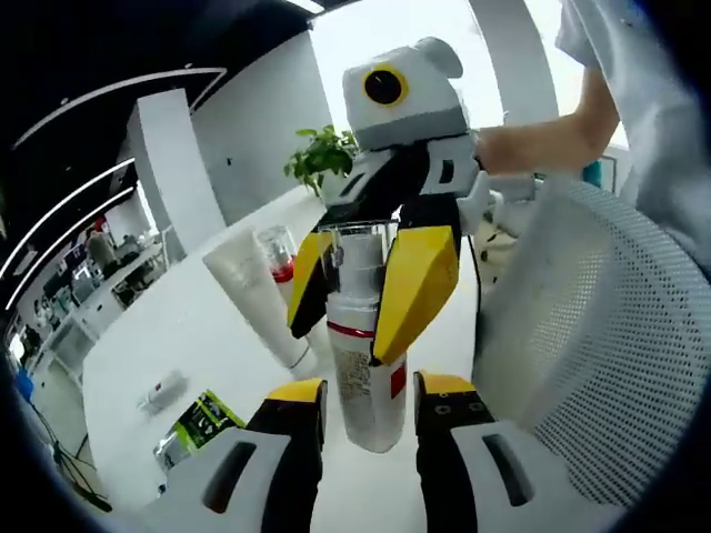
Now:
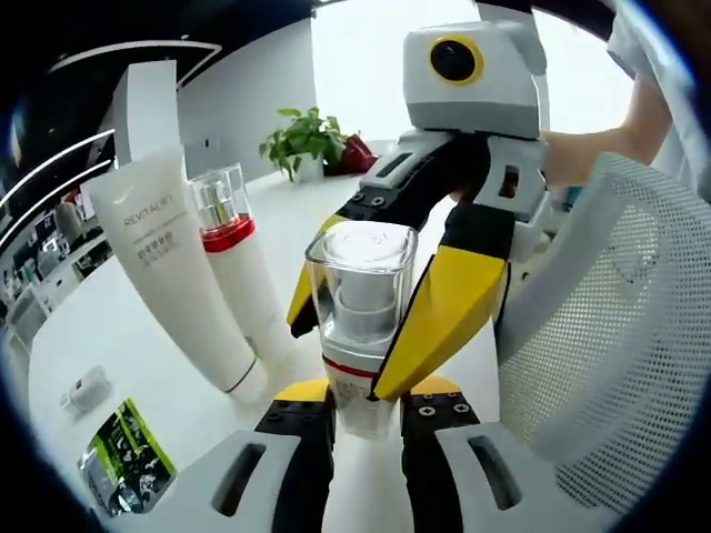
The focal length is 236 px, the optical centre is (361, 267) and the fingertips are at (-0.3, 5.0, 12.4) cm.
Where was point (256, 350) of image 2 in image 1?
[307, 341]
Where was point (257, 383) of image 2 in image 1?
[309, 363]
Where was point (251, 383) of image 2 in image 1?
[305, 363]
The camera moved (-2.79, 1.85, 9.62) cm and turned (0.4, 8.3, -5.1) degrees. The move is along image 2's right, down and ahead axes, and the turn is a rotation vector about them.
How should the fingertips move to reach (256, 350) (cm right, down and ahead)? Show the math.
Match in image 1: (307, 341)
Lens distortion: too large to triangulate
Estimated depth ≈ 16.7 cm
Right of the camera ≈ -8.4 cm
Down from the camera ≈ 6.6 cm
Offset = (right, down, depth) − fingertips = (-8.4, 6.6, 16.7) − (-0.3, 5.0, 12.4) = (-8.1, 1.6, 4.3) cm
Would closing now pinch that exact spot? no
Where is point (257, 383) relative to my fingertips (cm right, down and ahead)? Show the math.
Match in image 1: (309, 363)
Lens distortion: too large to triangulate
Estimated depth ≈ 15.8 cm
Right of the camera ≈ -8.3 cm
Down from the camera ≈ 9.2 cm
Offset = (right, down, depth) − fingertips = (-8.3, 9.2, 15.8) − (-0.3, 5.0, 12.4) = (-8.0, 4.2, 3.4) cm
Would closing now pinch that exact spot? no
